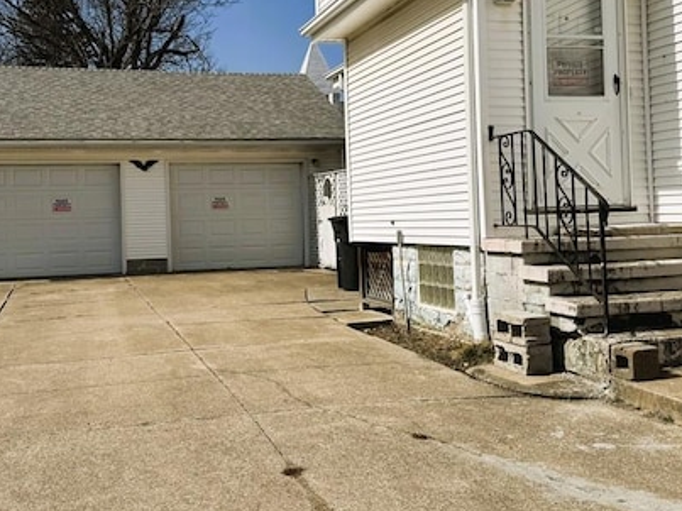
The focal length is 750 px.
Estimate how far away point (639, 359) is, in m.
4.668
